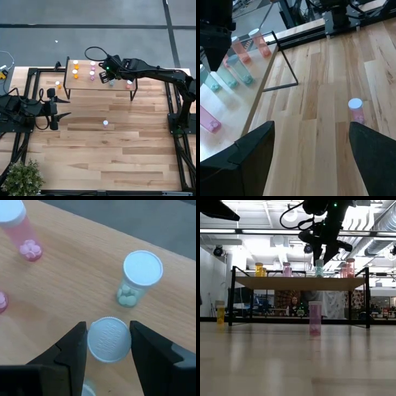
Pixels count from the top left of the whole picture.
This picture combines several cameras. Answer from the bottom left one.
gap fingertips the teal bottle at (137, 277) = 0.04 m
